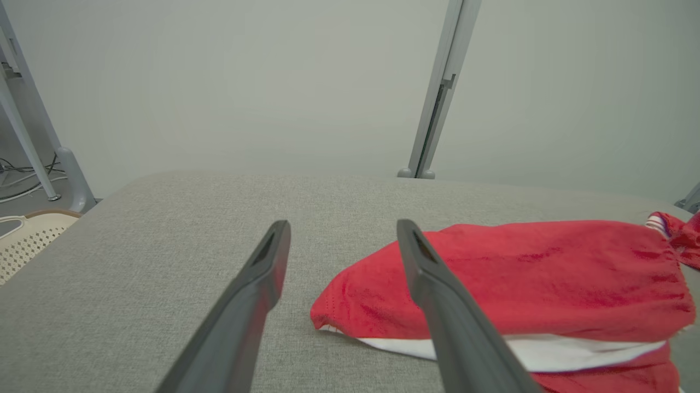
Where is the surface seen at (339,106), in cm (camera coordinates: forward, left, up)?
(69.2, 2.9, 26.3)

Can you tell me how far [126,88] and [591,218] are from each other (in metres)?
0.999

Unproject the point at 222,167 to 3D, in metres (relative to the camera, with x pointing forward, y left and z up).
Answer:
(0.769, 0.368, 0.118)

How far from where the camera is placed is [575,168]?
825 mm

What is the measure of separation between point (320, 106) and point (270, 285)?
676mm

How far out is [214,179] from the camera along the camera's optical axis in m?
0.407

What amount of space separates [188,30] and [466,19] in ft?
2.053

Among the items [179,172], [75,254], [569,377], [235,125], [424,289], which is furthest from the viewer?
[235,125]

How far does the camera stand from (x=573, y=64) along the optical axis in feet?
2.147

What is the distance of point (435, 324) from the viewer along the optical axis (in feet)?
0.231

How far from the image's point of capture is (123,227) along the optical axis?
29.8 cm

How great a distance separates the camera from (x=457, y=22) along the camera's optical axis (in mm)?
603

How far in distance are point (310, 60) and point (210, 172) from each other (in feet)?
1.237

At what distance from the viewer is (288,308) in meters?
0.222

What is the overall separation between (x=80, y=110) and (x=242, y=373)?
94.3 cm

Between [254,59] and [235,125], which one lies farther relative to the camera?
[235,125]

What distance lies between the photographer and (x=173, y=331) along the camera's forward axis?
199mm

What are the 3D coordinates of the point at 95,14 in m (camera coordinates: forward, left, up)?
(0.546, 0.558, 0.425)

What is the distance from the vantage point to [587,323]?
18.6 cm

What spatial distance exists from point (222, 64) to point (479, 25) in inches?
23.80

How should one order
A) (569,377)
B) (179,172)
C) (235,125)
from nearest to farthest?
(569,377)
(179,172)
(235,125)

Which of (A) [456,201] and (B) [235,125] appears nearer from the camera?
(A) [456,201]

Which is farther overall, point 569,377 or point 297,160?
point 297,160
